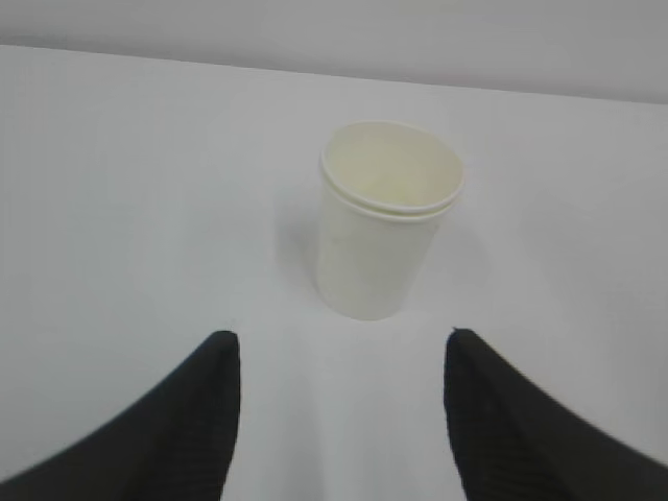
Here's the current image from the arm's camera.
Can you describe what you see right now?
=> I see a single white, tapered cup with a rim on a plain pale surface, with two dark gripper fingers at the bottom of the view.
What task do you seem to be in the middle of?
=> Probably reaching for a cup
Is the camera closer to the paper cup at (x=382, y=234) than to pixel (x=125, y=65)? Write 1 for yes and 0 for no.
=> 1
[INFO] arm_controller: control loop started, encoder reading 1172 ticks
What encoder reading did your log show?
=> 1172 ticks
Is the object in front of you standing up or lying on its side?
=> It is standing upright.
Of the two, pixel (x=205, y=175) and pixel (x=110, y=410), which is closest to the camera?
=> pixel (x=110, y=410)
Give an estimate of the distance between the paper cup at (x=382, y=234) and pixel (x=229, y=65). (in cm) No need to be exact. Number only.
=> 34
